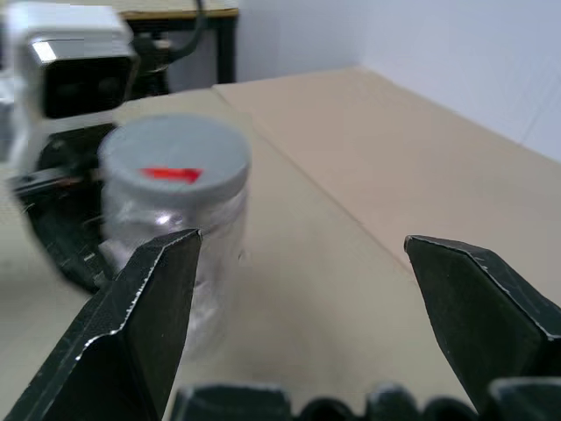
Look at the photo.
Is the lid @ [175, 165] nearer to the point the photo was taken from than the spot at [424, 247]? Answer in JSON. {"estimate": false}
